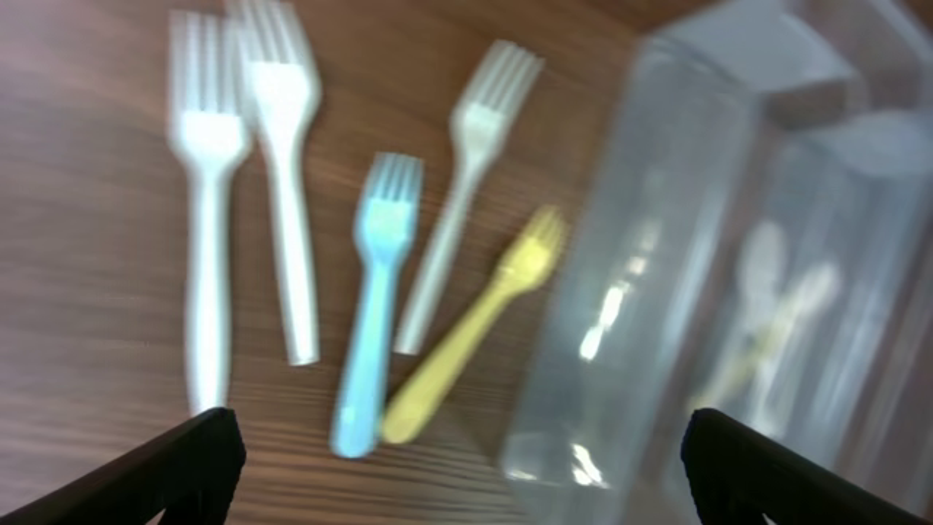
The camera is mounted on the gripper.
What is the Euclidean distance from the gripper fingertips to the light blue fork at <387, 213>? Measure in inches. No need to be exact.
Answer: 6 inches
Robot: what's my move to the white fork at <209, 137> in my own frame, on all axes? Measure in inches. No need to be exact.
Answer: 4 inches left / 1 inch up / 5 inches forward
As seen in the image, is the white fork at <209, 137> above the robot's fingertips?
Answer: yes
